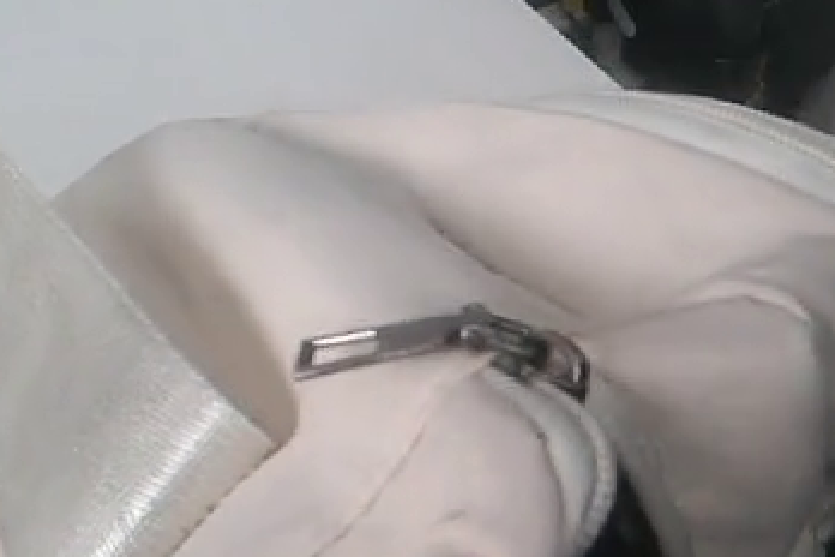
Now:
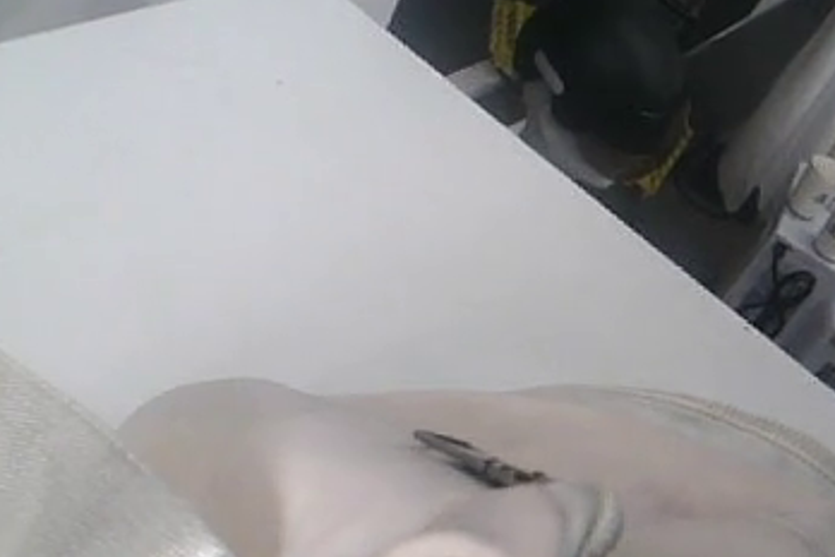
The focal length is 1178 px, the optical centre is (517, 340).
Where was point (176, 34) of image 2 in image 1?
out of view
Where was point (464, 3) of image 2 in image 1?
out of view
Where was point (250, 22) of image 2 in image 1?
out of view
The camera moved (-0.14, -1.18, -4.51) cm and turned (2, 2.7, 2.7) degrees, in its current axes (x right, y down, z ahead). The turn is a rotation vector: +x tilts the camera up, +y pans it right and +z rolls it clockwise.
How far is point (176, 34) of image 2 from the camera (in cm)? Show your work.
Same point in image 1: out of view, so can't triangulate
Depth: about 61.2 cm
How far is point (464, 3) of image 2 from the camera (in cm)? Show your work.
Same point in image 1: out of view, so can't triangulate
Depth: about 224.5 cm
